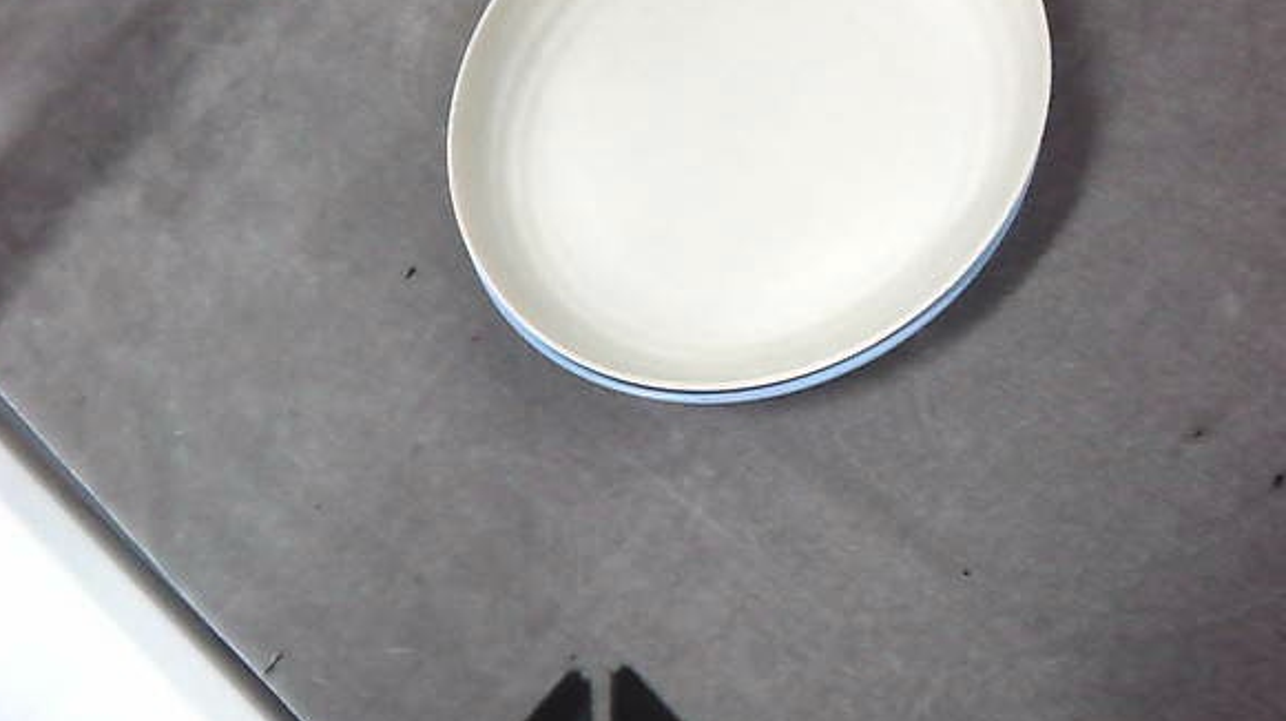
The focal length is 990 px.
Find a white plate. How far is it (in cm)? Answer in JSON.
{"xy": [738, 151], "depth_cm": 35.8}
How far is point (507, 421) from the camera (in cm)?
36.4
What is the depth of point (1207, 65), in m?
0.32
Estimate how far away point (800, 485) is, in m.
0.33
